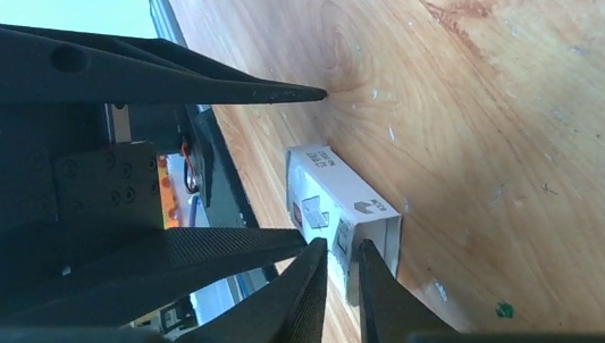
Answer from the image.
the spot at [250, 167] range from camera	0.320 m
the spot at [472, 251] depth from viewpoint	0.112 m
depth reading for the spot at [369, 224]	0.142 m
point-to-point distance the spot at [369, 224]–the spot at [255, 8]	0.152 m
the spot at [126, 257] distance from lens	0.183 m
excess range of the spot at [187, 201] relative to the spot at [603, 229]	0.454 m
